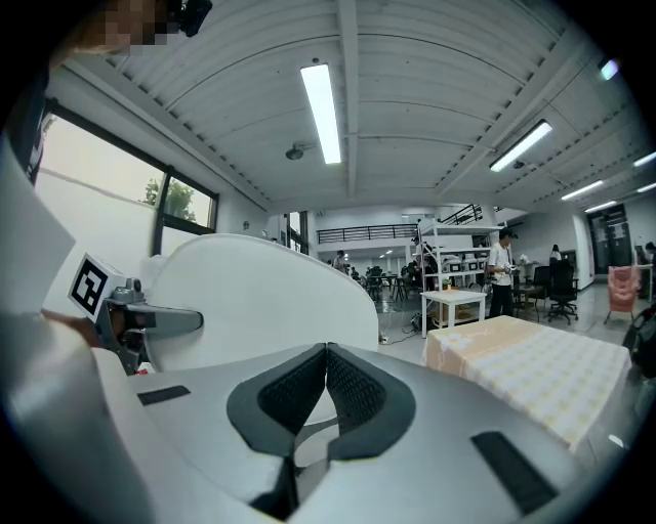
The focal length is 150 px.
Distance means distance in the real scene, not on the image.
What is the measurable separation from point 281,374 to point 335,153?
1.972 m

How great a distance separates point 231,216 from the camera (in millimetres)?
2142

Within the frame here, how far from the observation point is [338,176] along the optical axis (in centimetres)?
248.0

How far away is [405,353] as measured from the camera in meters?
1.817

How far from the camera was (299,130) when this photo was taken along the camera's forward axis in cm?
147.1

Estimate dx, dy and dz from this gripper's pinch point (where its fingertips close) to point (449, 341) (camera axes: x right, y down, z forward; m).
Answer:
(0.555, 0.284, 0.443)

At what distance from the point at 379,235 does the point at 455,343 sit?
4.197m

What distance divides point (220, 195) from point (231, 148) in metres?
0.818

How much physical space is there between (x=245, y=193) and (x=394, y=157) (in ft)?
8.220

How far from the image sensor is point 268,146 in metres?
1.654

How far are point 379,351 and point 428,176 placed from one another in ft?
10.455

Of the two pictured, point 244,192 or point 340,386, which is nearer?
point 340,386

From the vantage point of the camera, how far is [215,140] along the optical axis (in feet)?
4.359

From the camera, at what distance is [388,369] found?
2.47 inches

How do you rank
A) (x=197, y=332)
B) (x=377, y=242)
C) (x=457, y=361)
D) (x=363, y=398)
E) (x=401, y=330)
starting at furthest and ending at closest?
(x=377, y=242) → (x=401, y=330) → (x=457, y=361) → (x=197, y=332) → (x=363, y=398)

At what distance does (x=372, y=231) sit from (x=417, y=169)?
230.4 centimetres

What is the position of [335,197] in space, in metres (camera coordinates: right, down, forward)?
(0.168, -1.434, 3.028)

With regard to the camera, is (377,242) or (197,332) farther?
(377,242)

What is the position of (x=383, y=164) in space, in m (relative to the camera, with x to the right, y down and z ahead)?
(0.913, -1.661, 2.163)

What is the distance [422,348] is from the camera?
1.841 meters

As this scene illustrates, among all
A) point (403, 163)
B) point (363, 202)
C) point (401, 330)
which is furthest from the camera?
point (363, 202)

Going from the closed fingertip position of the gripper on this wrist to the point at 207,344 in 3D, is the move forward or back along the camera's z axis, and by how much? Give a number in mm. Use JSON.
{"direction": "forward", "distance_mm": 74}

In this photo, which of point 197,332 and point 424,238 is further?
point 424,238

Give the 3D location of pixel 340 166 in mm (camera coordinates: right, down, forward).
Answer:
(211, -1595, 2205)

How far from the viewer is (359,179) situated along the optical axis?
2.610 meters

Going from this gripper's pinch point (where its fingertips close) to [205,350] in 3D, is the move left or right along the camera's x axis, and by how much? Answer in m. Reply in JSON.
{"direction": "left", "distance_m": 0.172}

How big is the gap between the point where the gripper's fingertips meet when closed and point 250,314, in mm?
150
